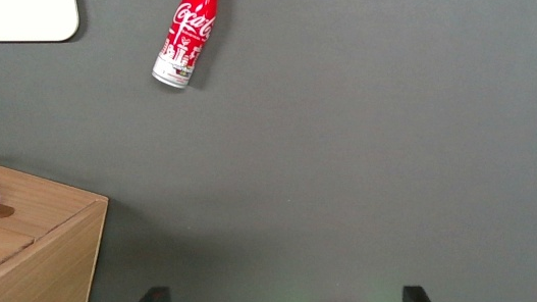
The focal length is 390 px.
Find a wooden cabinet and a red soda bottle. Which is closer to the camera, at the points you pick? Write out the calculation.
Wooden cabinet: at (28, 261), depth ≈ 48.3 cm
Red soda bottle: at (190, 23), depth ≈ 56.5 cm
Compare the depths: 48.3 < 56.5
Closer to the camera: wooden cabinet
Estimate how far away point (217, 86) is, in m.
0.63
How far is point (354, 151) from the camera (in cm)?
67.0
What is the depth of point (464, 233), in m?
0.72
